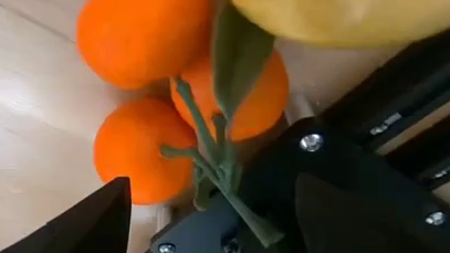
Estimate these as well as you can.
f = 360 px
**Question:** Camera frame question: should the TCP go up or down to point at the oranges seen at <146, 65>?
**Answer:** Up

**Question:** How far past the fingertips, in the pointing direction, is the oranges seen at <146, 65>?
**Answer:** Around 1.0cm

**Question:** sideways move needed to align with the oranges seen at <146, 65>?
**Answer:** Left by 2.2cm

